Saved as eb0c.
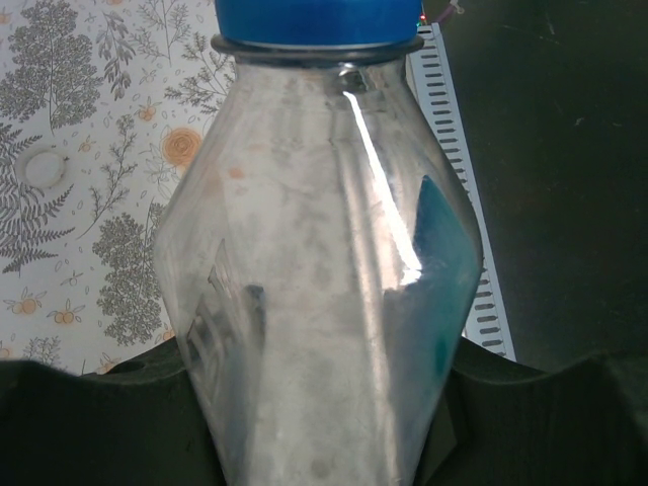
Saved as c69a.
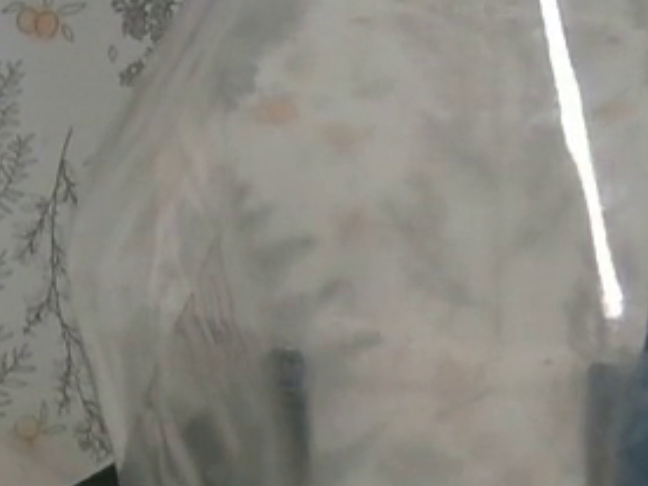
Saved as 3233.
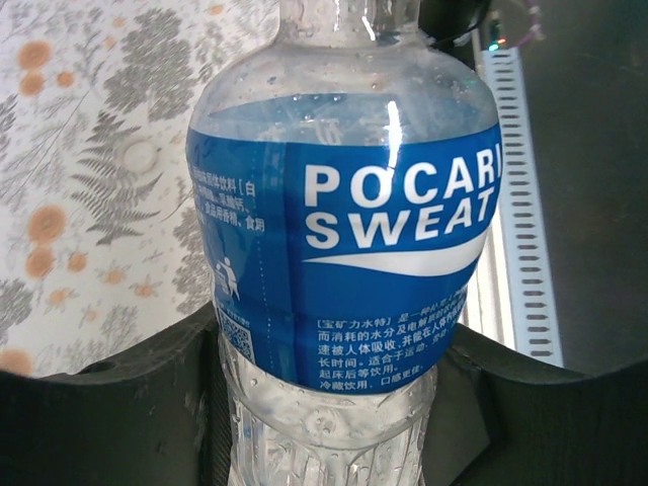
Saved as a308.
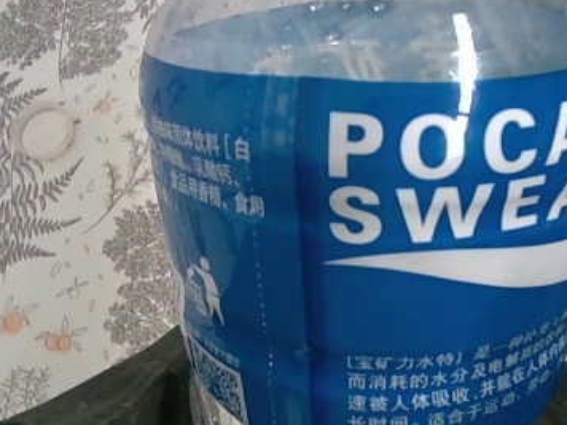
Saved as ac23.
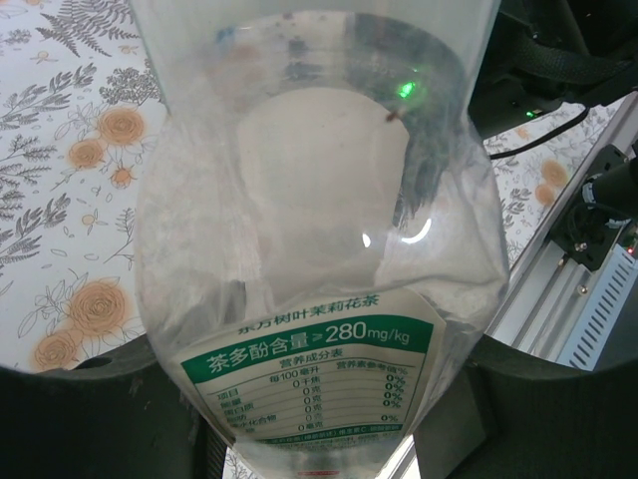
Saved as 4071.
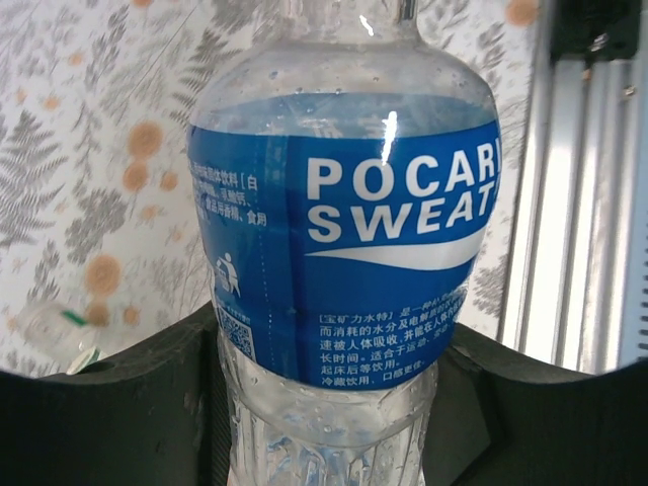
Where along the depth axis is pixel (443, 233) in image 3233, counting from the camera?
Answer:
Its depth is about 0.063 m.
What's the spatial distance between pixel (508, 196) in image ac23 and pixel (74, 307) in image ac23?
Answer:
The distance is about 0.465 m.
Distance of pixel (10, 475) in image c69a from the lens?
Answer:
The camera is 0.339 m from pixel (10, 475) in image c69a.
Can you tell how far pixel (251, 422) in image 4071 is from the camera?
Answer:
0.096 m from the camera.
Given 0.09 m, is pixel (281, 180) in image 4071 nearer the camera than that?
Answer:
yes
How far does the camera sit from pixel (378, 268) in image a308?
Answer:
Maybe 0.062 m.
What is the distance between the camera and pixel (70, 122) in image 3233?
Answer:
About 0.439 m from the camera.
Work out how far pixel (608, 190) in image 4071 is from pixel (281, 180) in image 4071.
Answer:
Roughly 0.377 m in a straight line.
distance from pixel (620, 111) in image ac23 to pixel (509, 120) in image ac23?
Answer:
The distance is about 0.512 m.
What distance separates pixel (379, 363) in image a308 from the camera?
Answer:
0.066 m from the camera.
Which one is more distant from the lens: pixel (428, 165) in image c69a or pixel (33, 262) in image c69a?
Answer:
Pixel (33, 262) in image c69a, by depth.
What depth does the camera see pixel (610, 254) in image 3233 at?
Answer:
0.377 m from the camera.
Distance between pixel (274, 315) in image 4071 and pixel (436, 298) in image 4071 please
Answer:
Straight line: 0.029 m.
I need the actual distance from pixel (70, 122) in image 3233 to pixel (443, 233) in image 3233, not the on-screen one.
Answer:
It comes to 0.499 m.
